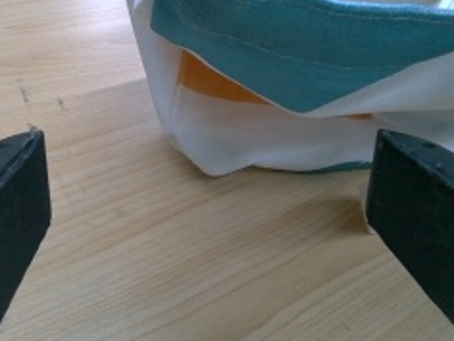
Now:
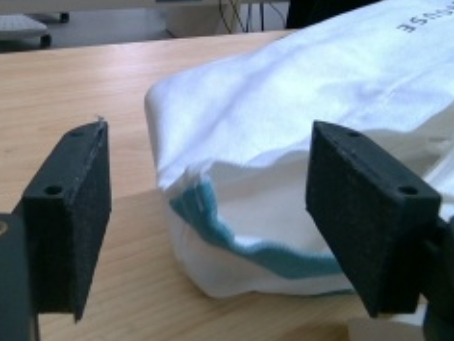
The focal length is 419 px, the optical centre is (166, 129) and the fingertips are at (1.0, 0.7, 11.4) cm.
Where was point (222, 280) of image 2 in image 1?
[220, 157]
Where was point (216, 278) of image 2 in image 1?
[214, 156]
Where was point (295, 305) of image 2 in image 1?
[300, 182]
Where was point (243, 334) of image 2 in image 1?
[244, 212]
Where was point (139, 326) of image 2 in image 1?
[128, 210]
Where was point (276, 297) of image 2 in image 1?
[280, 174]
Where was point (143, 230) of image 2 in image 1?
[129, 118]
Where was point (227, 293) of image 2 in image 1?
[227, 171]
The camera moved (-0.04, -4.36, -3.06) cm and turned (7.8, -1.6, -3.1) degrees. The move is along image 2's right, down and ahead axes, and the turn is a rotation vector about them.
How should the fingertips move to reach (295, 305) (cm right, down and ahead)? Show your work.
Same point in image 1: (300, 182)
Lens distortion: small
With the camera's turn undone = (300, 182) rotated by (-7.8, 1.6, 3.1) degrees = (312, 250)
Disparity in y = 250 − 305 = -55 px
Pixels from centre = 250 − 129 = 121 px
Depth = (focal length × move down − pixels from centre × move ahead) / disparity = (419 × (-4.36) − 121 × (-3.06)) / (-55) = (-1826.84 − (-370.26)) / (-55) = -1456.58 / (-55) = 26.5 cm
Right of the camera = (x − centre x) × depth / focal length = (295 − 166) × 26.5 / 419 = 8.2 cm
Down from the camera = (y − centre y) × depth / focal length = (305 − 129) × 26.5 / 419 = 11.1 cm
From the fingertips = (right, down, depth) − fingertips = (8.2, 11.1, 26.5) − (1.0, 0.7, 11.4) = (7.2, 10.4, 15.1) cm
Is that point where the fingertips would close? no
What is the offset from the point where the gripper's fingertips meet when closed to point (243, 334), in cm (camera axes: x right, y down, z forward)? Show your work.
Same point in image 1: (244, 212)
Lens distortion: small
With the camera's turn undone = (244, 212) rotated by (-7.8, 1.6, 3.1) degrees = (253, 279)
Disparity in y = 279 − 334 = -55 px
Pixels from centre = 279 − 129 = 150 px
Depth = (focal length × move down − pixels from centre × move ahead) / disparity = (419 × (-4.36) − 150 × (-3.06)) / (-55) = (-1826.84 − (-459)) / (-55) = -1367.84 / (-55) = 24.9 cm
Right of the camera = (x − centre x) × depth / focal length = (243 − 166) × 24.9 / 419 = 4.6 cm
Down from the camera = (y − centre y) × depth / focal length = (334 − 129) × 24.9 / 419 = 12.2 cm
From the fingertips = (right, down, depth) − fingertips = (4.6, 12.2, 24.9) − (1.0, 0.7, 11.4) = (3.6, 11.5, 13.5) cm
Is that point where the fingertips would close? no
